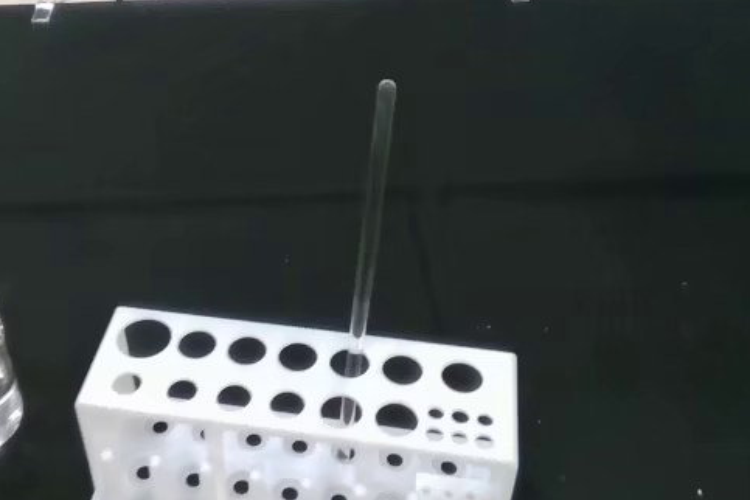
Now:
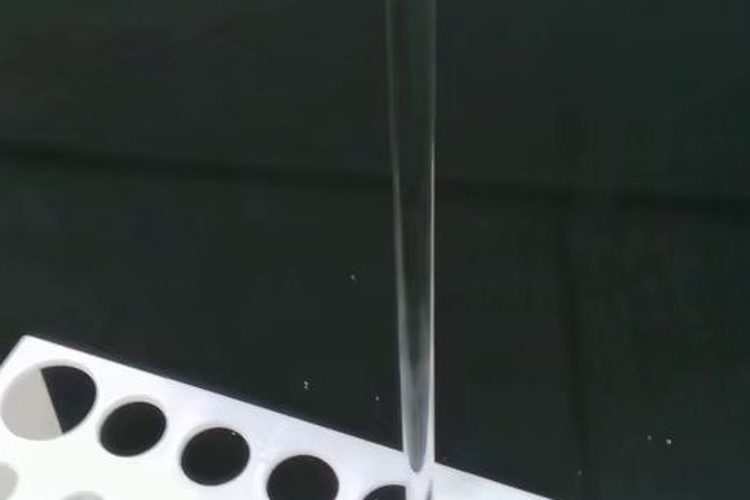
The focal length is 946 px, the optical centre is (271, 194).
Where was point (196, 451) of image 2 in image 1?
[235, 350]
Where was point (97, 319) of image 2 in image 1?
hidden
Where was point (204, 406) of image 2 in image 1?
[234, 328]
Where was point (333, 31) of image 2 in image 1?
[236, 98]
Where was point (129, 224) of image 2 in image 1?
[127, 247]
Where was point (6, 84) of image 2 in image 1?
[6, 161]
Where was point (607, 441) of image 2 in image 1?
[454, 333]
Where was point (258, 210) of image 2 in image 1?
[213, 227]
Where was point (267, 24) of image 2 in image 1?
[188, 97]
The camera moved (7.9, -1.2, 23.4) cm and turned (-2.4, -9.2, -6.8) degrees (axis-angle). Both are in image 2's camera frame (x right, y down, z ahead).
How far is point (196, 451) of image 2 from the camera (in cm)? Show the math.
Same point in image 1: (235, 350)
Lens distortion: small
Without the rotation = (235, 350) rotated by (2.4, 9.2, 6.8) degrees = (371, 314)
Parallax in x = 371 − 196 = 175 px
Pixels from centre = 371 − 271 = 100 px
Depth = (focal length × move right − pixels from centre × move ahead) / parallax = (946 × 7.9 − 100 × 23.4) / 175 = (7473.4 − 2340) / 175 = 5133.4 / 175 = 29.3 cm
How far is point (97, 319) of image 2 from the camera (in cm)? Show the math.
Same point in image 1: hidden, so can't triangulate
Depth ≈ 45.1 cm
